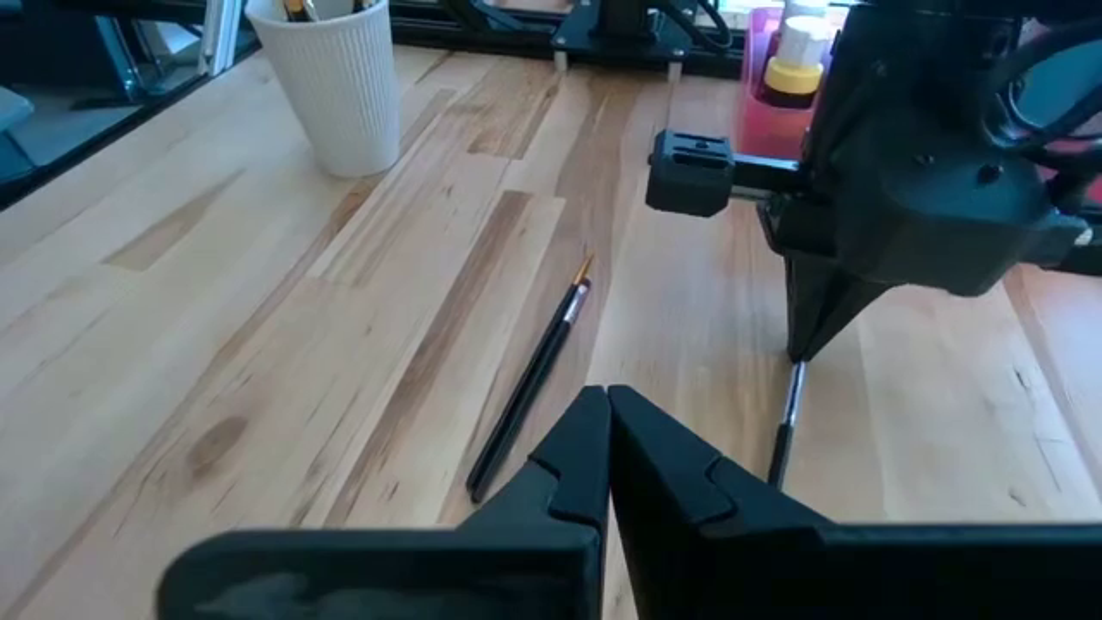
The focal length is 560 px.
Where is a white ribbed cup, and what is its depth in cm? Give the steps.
Position in the image: (331, 54)
Edge pixels: (284, 91), (395, 77)
Apparent size = sqrt((395 - 284)^2 + (91 - 77)^2) = 112 px
Real size: about 6.9 cm
Distance from the camera = focal length * real size / apparent size = 560 * 6.9 / 112 = 34.5 cm
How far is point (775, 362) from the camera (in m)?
0.28
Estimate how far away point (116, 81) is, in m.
2.26
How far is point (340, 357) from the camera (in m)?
0.28
